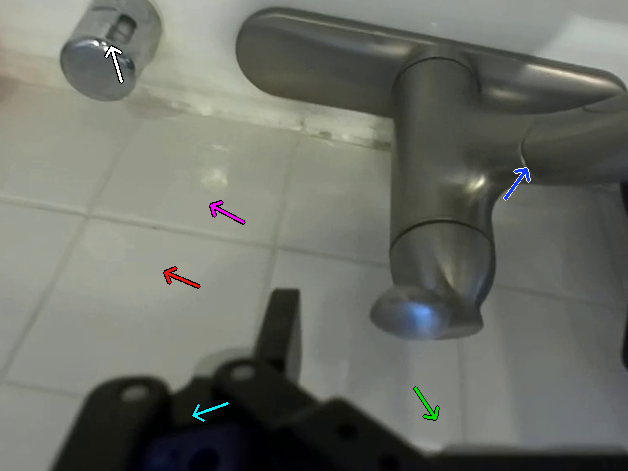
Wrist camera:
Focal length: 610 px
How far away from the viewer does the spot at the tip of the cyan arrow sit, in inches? Approximately 4.4 inches
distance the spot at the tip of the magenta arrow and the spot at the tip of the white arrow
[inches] Approximately 4.0 inches
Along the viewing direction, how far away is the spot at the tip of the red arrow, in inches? Approximately 13.4 inches
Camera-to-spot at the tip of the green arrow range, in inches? Approximately 11.9 inches
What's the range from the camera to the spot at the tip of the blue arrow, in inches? Approximately 10.0 inches
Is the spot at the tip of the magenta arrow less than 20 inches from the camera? Yes
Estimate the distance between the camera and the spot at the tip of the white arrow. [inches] Approximately 13.3 inches
